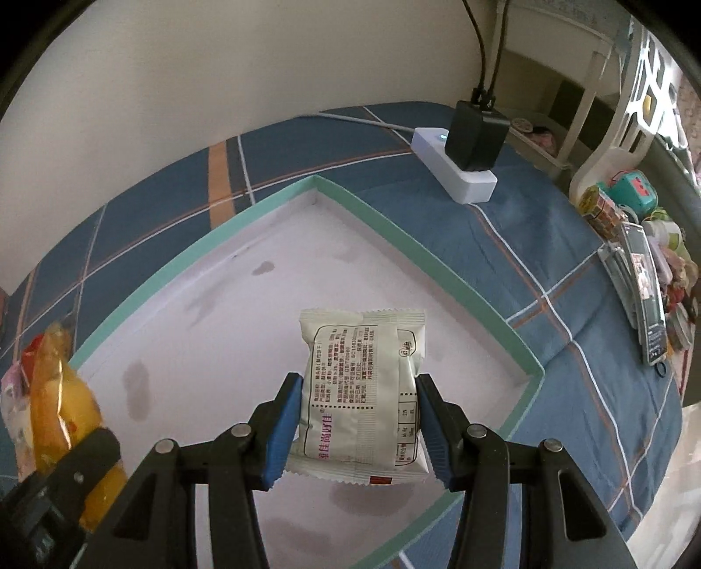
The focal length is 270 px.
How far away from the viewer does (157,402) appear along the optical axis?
0.487 feet

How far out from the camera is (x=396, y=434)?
0.327 feet

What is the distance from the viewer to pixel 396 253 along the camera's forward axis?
0.199 m

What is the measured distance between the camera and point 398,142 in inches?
11.11

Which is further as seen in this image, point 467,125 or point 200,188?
point 200,188

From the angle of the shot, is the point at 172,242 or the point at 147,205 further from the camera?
the point at 147,205

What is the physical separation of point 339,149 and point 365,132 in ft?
0.181

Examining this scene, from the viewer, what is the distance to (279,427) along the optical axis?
82 millimetres

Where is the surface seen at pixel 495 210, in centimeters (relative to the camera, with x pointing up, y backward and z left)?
(10.1, -23.8, -14.4)

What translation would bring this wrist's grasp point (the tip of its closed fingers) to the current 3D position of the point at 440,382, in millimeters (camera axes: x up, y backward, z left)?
(-12, -35, -54)

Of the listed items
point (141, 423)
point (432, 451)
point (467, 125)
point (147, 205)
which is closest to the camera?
point (432, 451)

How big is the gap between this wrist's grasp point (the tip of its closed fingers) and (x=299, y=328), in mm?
67

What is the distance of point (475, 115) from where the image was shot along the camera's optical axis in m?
0.171

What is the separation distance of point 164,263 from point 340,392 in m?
0.210

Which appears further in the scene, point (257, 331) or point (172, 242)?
point (172, 242)

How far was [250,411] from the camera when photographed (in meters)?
0.153

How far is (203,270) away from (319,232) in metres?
0.101

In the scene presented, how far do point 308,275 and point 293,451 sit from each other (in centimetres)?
12.7

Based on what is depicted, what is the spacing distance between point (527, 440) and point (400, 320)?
0.451 ft

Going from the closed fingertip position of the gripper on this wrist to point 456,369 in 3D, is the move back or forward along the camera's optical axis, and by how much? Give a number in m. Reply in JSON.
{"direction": "forward", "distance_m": 0.038}

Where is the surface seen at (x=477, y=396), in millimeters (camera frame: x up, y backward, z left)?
(-59, -159, -82)

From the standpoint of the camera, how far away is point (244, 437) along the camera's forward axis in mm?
72

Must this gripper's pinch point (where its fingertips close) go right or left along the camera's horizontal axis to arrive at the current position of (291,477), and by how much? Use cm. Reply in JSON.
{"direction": "left", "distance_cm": 4.0}

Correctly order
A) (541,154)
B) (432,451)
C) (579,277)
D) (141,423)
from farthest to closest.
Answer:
(541,154), (579,277), (141,423), (432,451)

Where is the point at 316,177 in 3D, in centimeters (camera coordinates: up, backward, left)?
(11.4, -21.5, 3.4)

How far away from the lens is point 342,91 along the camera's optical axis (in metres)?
0.311

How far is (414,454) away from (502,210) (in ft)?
0.829
